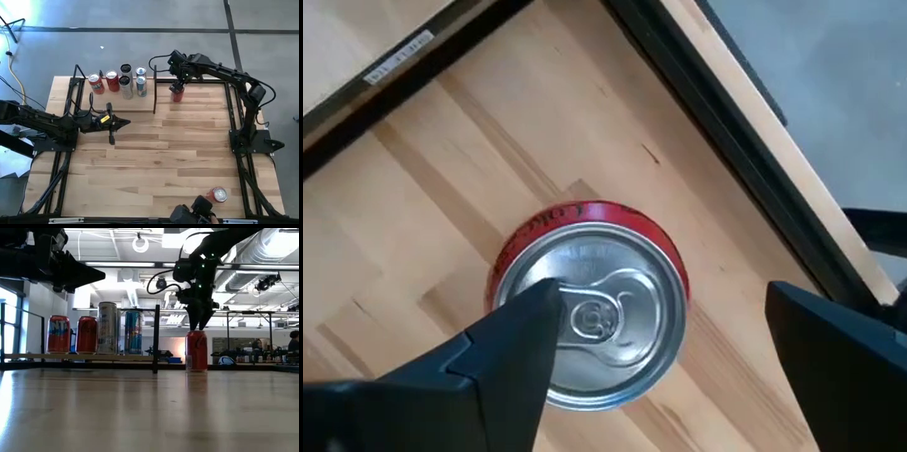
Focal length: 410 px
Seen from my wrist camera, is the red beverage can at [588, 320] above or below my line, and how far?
down 0.8 cm
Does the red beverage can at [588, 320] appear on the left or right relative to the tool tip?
left
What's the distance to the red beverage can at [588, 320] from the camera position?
roughly 11.4 cm
